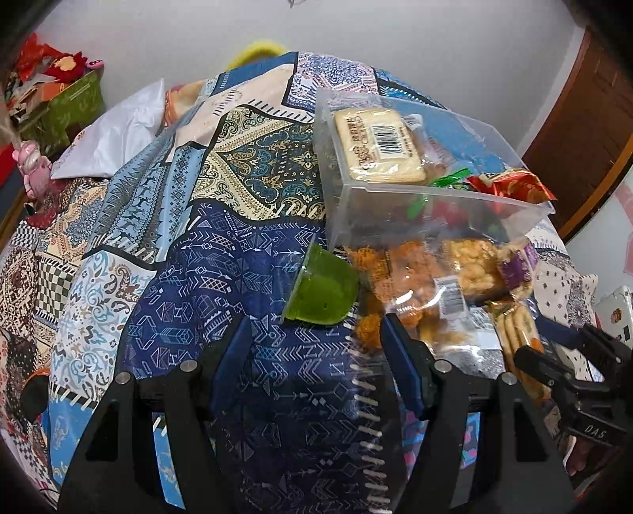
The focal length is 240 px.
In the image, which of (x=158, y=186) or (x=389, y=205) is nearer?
(x=389, y=205)

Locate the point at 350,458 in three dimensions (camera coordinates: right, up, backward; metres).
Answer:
(0.019, -0.116, -0.102)

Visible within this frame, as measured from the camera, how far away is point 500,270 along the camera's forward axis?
14.7 cm

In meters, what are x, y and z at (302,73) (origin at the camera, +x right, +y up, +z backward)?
(-0.027, 0.310, -0.329)

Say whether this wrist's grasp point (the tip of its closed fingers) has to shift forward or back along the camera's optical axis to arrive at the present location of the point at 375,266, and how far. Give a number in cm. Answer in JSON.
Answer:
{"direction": "forward", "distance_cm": 2.5}

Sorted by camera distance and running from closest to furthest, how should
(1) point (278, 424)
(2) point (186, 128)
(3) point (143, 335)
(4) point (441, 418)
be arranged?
1. (4) point (441, 418)
2. (1) point (278, 424)
3. (3) point (143, 335)
4. (2) point (186, 128)

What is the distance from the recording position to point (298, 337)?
151 millimetres

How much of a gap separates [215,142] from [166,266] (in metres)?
0.160

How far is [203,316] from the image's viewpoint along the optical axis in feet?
0.425

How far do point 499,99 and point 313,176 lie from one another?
1.860 metres

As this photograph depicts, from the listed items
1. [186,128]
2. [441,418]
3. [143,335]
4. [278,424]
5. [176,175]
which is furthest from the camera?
[186,128]

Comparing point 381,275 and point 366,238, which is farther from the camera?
point 366,238

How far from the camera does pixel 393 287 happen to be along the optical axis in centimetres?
13.8

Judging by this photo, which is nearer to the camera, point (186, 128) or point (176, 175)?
point (176, 175)

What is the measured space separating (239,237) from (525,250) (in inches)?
9.53

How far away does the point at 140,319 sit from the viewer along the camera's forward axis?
143 mm

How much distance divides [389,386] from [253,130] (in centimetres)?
30.8

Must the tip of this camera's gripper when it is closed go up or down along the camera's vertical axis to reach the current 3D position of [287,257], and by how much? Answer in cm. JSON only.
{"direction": "up", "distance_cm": 3.3}

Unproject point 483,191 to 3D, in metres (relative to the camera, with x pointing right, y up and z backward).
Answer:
(0.168, 0.065, -0.200)

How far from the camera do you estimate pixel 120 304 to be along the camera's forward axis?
15.9 centimetres

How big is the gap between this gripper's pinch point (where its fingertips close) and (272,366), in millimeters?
46

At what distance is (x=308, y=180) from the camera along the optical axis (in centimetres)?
23.4

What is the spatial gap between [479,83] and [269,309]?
70.84 inches

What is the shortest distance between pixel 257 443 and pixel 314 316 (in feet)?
0.267

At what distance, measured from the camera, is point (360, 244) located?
0.600 feet

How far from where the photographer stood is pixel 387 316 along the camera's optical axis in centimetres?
10.7

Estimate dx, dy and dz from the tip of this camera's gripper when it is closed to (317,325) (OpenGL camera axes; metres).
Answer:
(0.000, -0.011, -0.023)
